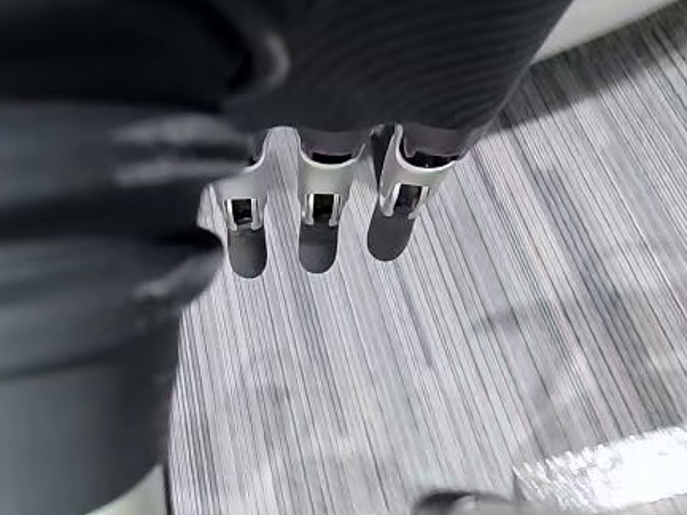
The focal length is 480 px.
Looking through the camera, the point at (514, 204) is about 63.0 cm away.
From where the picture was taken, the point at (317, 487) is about 56.1 cm away.
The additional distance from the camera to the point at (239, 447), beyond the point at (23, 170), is 55.7 cm.
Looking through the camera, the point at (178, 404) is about 64.6 cm away.
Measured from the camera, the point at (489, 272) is 60.6 cm away.
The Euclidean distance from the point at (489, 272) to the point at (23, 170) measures 59.8 cm.
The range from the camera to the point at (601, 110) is 64.5 cm.
